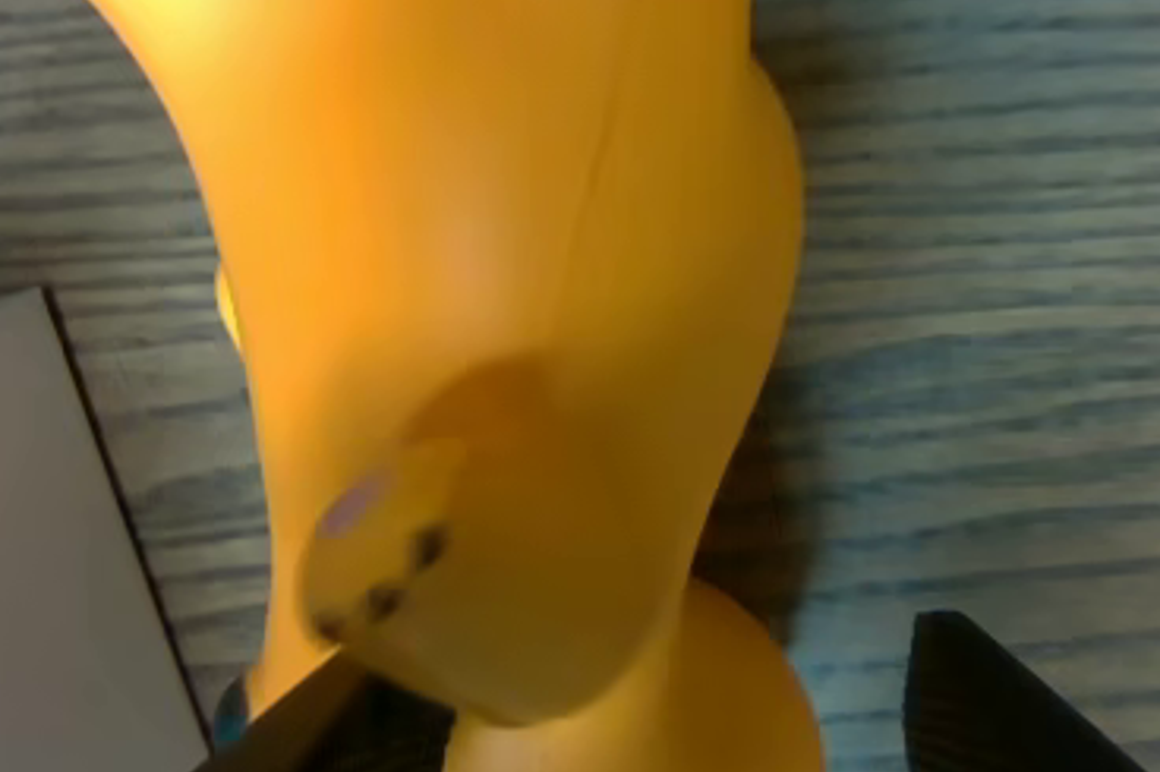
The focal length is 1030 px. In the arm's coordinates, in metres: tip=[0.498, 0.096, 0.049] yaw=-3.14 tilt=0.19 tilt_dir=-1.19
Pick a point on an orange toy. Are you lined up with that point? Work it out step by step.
Orange toy: at (439, 48)
Going straight down, the gripper lands at: (656, 670)
Error right in the image ≈ -0.017 m
Error up in the image ≈ 0.056 m
Image right, in the arm's axes = (cos(yaw), sin(yaw)) = (cos(-3.14), sin(-3.14)) = (-1.000, -0.002)
Image up, in the arm's axes = (-sin(yaw), cos(yaw)) = (0.002, -1.000)
Move = error right × image right + error up × image up = -0.017 × (-1.000, -0.002) + 0.056 × (0.002, -1.000) = (0.017, -0.056) m
Target = tip + move = (0.498, 0.096) + (0.017, -0.056) = (0.515, 0.040) m
Distance to move = √(0.017² + (-0.056)²) = 0.059 m
Lined up (within 0.02 m)? 0.059 ≥ 0.02, so no
